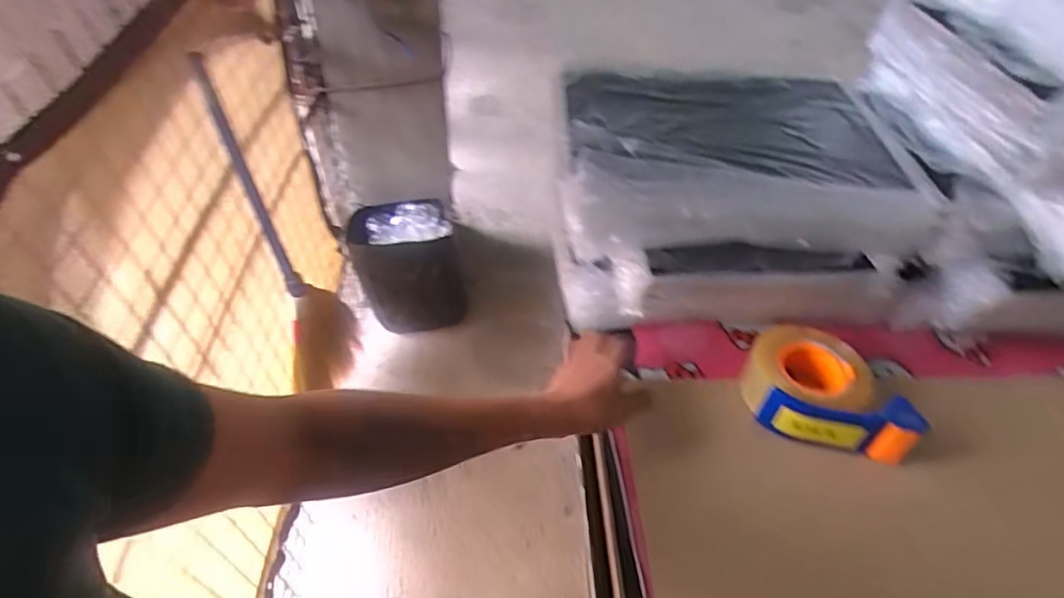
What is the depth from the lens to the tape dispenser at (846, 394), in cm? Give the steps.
Edge pixels: (746, 362), (927, 430)
Physical span across the view ≈ 20.8 cm
Span in pixels = sqrt((927 - 746)^2 + (430 - 362)^2) = 193 px
Focal length ≈ 580 px
Depth = focal length * physical span / span in pixels = 580 * 20.8 / 193 = 62.5 cm
